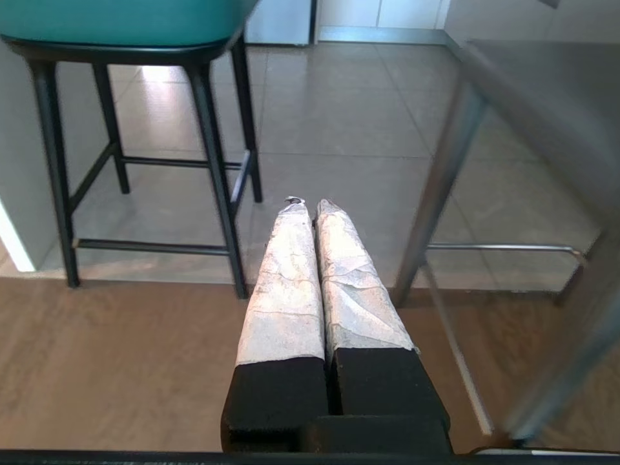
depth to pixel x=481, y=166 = 149.9 cm
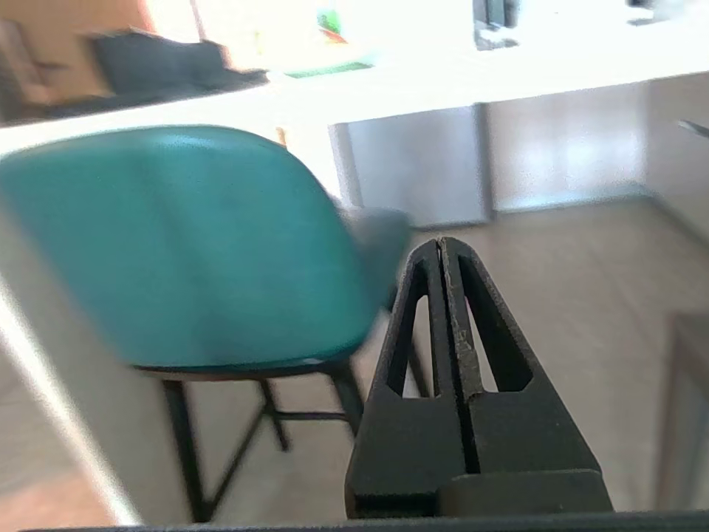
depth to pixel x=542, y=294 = 164.6 cm
